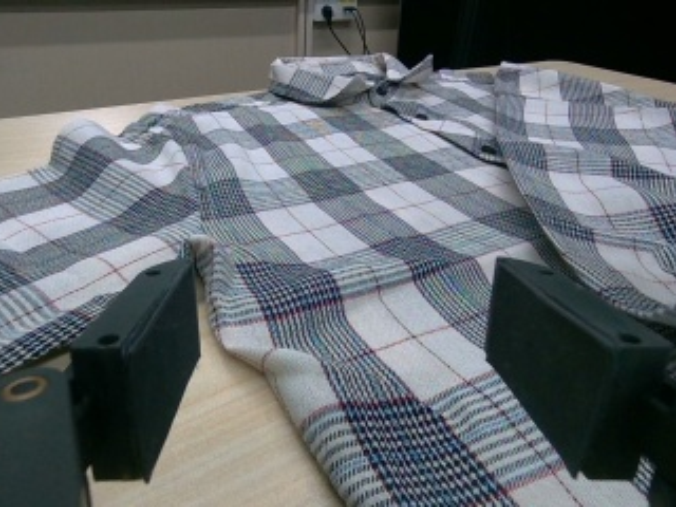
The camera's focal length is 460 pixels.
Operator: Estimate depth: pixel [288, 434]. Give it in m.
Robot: 0.145 meters
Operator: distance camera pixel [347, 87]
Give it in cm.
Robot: 44.0 centimeters
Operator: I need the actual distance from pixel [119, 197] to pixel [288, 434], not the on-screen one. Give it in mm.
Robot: 182 millimeters
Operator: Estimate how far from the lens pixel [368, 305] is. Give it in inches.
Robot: 7.8 inches
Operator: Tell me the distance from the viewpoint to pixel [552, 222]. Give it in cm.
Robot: 25.6 centimeters
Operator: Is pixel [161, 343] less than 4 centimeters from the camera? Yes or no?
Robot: no
